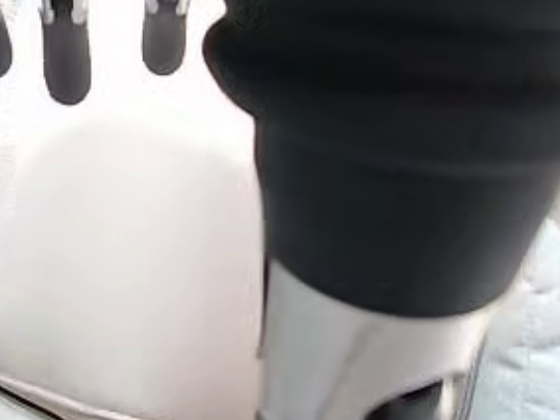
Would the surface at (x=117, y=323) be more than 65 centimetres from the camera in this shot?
Nope
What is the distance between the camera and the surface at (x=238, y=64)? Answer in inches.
Approx. 2.6 inches
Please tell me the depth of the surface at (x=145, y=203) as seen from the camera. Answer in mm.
Approx. 300 millimetres
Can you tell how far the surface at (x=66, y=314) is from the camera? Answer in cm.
Approx. 30.4 centimetres
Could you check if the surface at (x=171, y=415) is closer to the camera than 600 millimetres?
Yep
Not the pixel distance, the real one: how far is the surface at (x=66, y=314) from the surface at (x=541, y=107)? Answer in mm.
Approx. 283 millimetres
